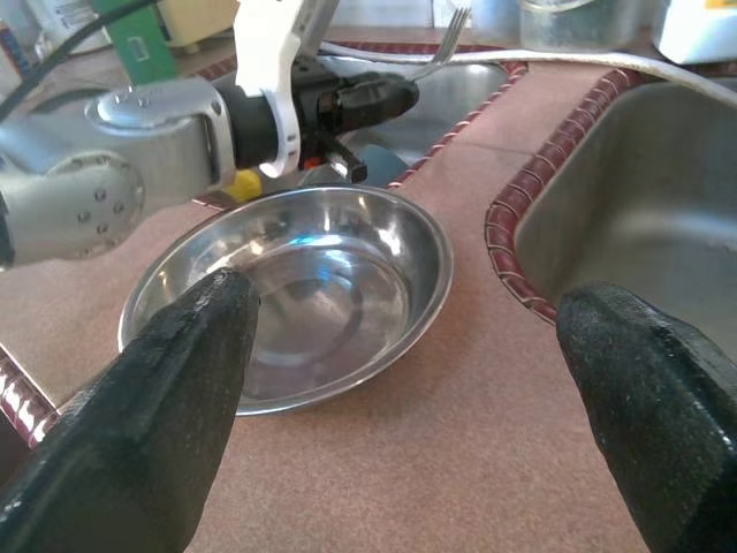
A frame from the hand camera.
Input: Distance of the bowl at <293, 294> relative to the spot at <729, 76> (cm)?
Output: 38.8
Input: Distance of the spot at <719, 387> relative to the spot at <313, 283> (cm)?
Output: 19.5
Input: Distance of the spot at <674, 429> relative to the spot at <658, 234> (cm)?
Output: 44.9
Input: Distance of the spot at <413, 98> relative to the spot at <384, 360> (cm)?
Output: 21.7
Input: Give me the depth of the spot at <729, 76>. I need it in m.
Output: 0.367
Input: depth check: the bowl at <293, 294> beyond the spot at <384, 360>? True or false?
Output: True
